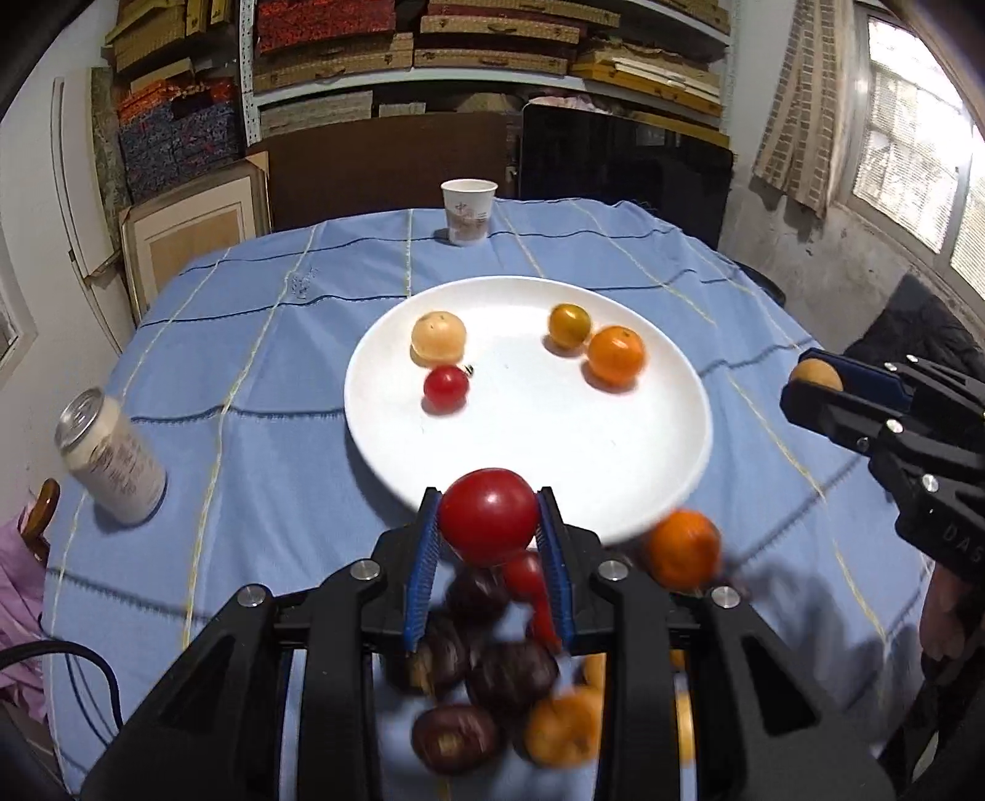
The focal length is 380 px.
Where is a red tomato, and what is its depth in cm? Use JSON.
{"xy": [487, 512], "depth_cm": 10.3}
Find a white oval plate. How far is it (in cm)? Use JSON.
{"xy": [617, 457], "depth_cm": 24.1}
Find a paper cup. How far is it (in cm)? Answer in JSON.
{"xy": [466, 196], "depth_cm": 42.3}
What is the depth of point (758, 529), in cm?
20.7
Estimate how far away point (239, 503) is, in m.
0.203
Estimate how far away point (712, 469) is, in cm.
24.1
